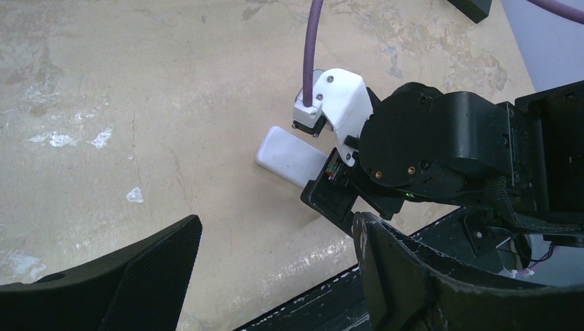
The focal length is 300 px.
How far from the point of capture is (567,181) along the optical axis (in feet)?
0.518

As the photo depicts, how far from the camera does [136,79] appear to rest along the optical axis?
33.6 cm

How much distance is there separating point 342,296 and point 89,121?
36.3cm

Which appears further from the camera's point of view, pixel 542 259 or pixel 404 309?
pixel 542 259

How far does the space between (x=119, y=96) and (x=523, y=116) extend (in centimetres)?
37.0

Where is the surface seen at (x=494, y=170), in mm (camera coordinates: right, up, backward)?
(102, -1, -152)

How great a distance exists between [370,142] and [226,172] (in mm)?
217

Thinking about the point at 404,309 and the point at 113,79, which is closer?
the point at 404,309

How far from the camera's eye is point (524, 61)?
0.649 metres

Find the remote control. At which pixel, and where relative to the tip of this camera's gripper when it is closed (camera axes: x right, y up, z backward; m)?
(288, 157), offset (-0.002, 0.037, -0.222)

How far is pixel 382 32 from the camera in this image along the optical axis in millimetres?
484

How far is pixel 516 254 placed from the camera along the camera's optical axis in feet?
1.668

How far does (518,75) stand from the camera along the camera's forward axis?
0.605m

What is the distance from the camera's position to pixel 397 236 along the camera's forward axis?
0.107m

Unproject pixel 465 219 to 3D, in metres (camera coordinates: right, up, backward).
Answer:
(0.276, -0.084, -0.480)

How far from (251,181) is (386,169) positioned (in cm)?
22.4

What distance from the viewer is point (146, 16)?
0.350m

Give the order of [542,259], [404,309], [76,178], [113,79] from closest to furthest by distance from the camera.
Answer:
[404,309] < [76,178] < [113,79] < [542,259]
